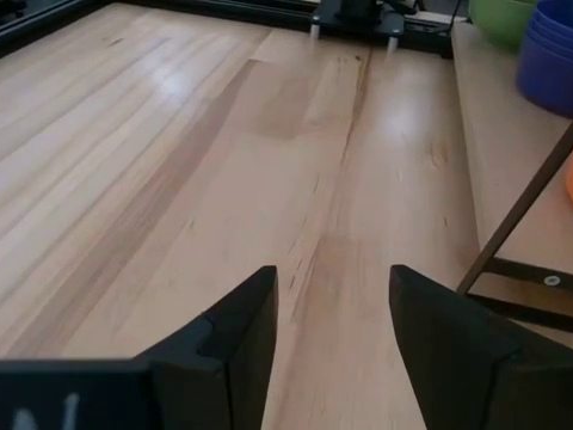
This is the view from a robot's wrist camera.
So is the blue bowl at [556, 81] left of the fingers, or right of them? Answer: right
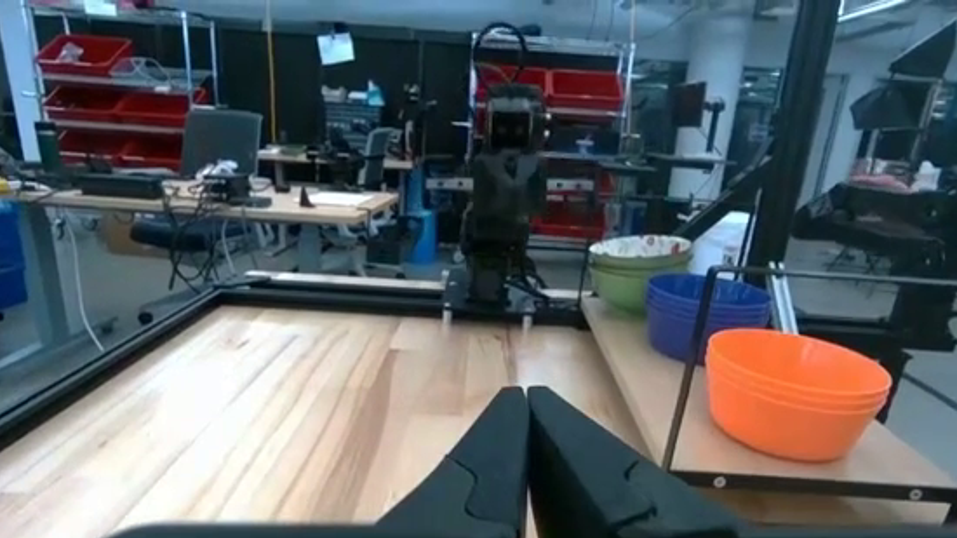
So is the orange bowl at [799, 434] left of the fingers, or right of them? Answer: right
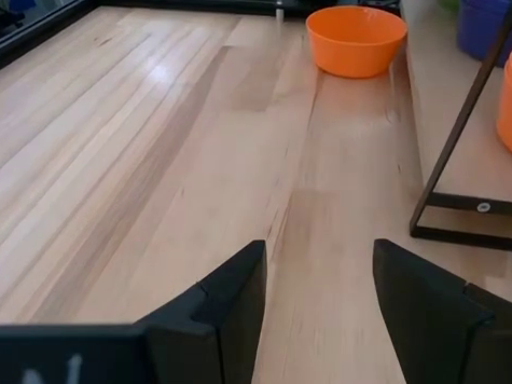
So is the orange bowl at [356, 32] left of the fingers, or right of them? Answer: right
